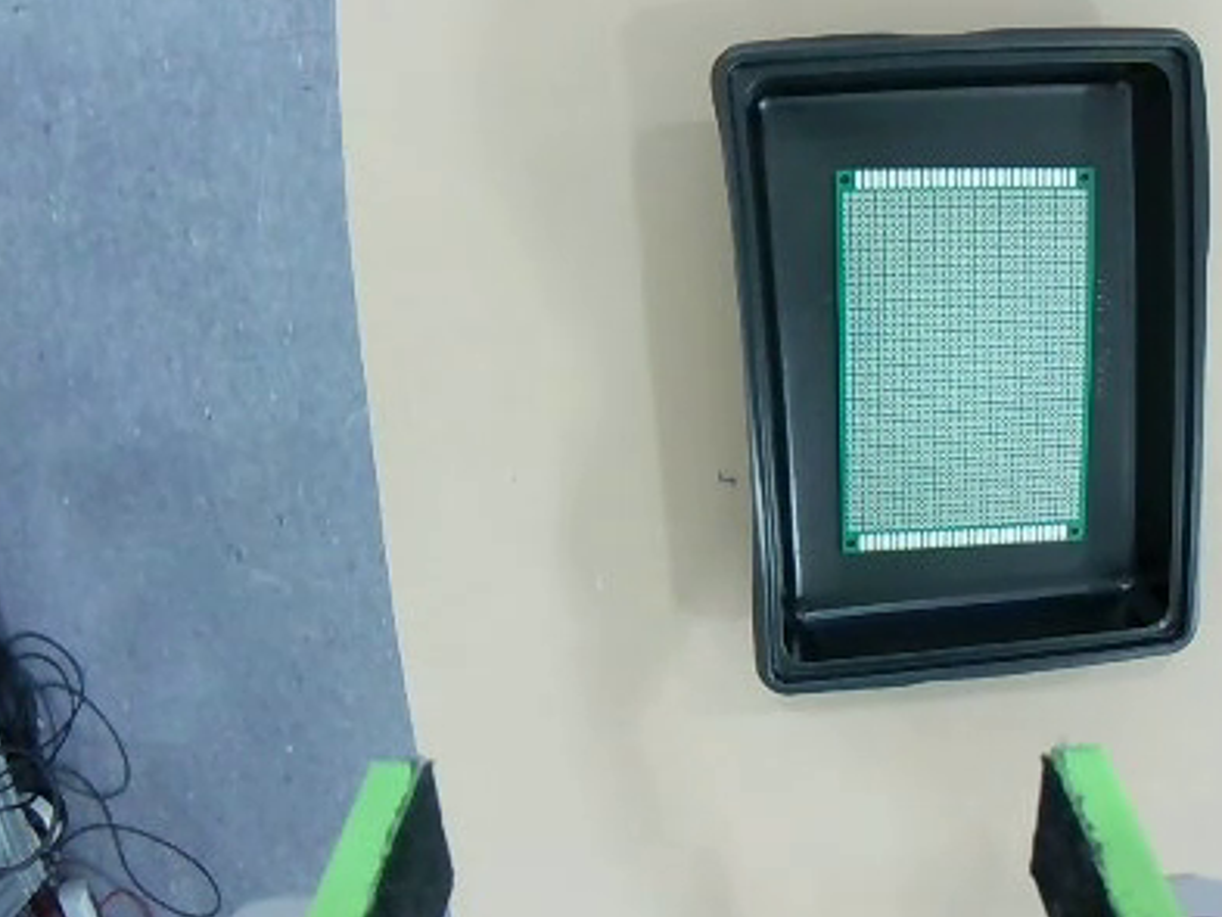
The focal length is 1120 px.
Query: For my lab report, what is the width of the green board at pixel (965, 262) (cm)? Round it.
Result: 8 cm wide.
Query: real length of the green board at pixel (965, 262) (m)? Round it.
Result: It comes to about 0.12 m.
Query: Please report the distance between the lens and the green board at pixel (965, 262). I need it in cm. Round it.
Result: That's 33 cm.
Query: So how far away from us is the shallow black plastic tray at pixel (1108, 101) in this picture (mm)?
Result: Estimated at 315 mm.
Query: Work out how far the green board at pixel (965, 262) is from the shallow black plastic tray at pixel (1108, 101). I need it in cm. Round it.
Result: Around 7 cm.
